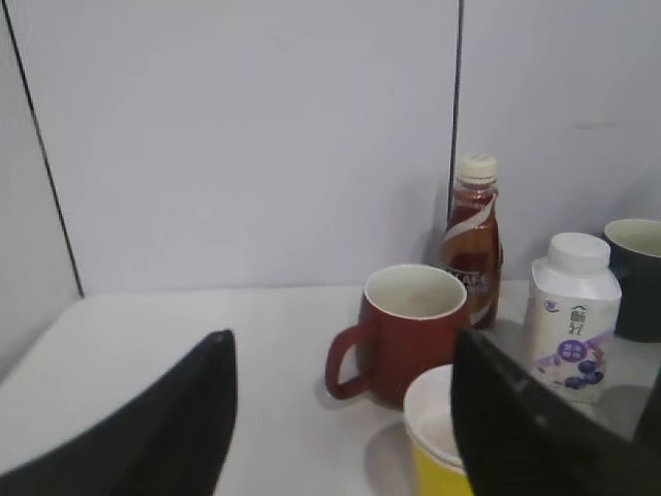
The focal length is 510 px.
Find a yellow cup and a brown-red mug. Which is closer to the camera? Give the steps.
Yellow cup: at (440, 434), depth ≈ 27.6 cm
Brown-red mug: at (403, 331), depth ≈ 35.3 cm
Depths: 27.6 < 35.3
Closer: yellow cup
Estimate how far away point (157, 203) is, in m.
0.513
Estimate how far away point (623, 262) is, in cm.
43.9
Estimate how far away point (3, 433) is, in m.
0.367
